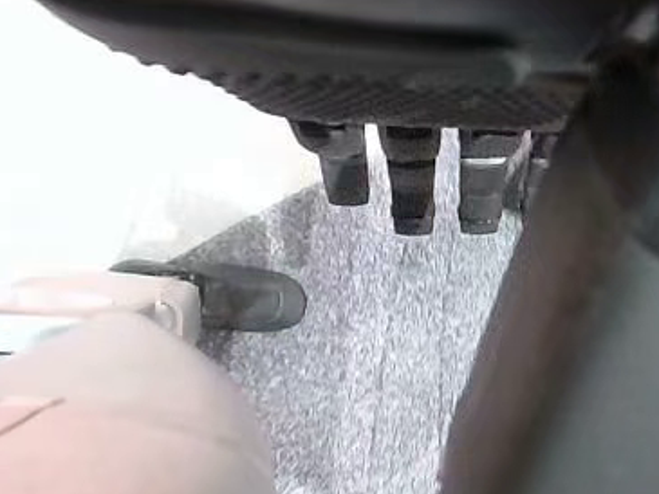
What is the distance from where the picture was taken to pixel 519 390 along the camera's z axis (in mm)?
71

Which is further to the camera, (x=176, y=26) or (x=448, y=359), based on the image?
(x=448, y=359)

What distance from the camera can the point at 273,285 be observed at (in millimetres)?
628

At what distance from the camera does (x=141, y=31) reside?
68 millimetres

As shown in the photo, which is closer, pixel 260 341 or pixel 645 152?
pixel 645 152

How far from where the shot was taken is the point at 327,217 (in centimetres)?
65.3

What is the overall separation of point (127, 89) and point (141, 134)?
0.159ft

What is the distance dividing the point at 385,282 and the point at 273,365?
158 millimetres

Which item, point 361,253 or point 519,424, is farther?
point 361,253

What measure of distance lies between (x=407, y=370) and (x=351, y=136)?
1.789 ft

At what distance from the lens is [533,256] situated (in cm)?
7.0

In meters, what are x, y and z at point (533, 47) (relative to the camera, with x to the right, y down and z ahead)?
(0.022, -0.022, 0.058)

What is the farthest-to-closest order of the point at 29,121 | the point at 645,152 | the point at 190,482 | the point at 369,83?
the point at 29,121 > the point at 190,482 > the point at 369,83 > the point at 645,152

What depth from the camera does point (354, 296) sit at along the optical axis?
0.654 metres

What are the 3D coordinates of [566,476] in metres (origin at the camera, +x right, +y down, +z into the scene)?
(0.030, 0.030, 0.066)

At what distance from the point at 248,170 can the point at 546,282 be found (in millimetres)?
598

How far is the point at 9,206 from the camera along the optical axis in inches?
25.16

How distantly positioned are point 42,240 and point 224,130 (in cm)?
21.5

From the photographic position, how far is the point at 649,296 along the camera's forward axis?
0.173ft

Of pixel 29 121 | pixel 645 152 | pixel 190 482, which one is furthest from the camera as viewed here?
pixel 29 121

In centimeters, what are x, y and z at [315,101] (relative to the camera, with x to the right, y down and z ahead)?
(-0.2, -2.1, 8.5)

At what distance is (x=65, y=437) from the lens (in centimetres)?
17.9

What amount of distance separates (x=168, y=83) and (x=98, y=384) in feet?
1.588
